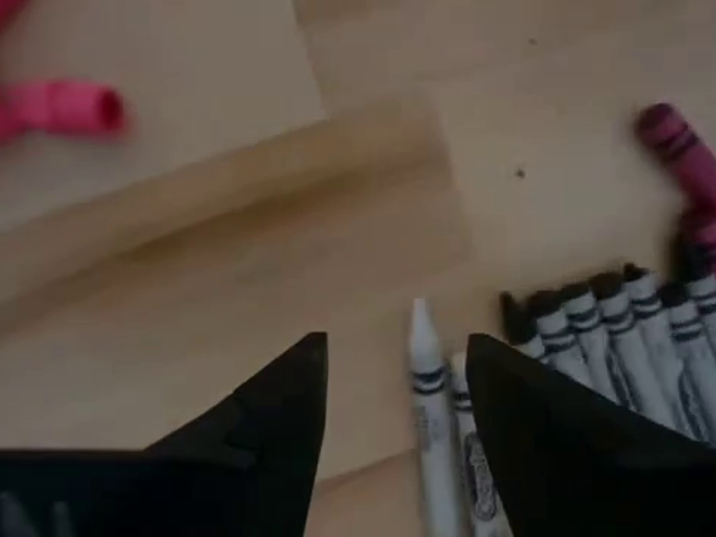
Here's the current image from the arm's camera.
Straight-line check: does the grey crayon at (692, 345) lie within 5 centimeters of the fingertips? No
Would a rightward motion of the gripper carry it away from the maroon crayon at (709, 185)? No
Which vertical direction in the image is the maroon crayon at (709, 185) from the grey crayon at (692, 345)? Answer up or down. Up
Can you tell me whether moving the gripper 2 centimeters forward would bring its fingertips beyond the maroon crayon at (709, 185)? No
